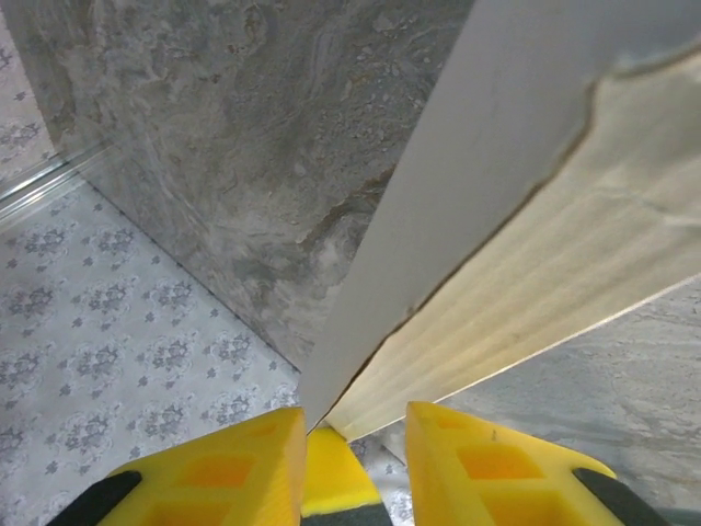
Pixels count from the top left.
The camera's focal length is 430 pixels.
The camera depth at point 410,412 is 87 millimeters.
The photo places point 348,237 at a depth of 320 millimeters.
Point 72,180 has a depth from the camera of 620 millimeters.
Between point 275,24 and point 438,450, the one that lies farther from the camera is point 275,24.
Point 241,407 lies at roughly 595 millimeters from the camera.
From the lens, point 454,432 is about 76 millimeters away.
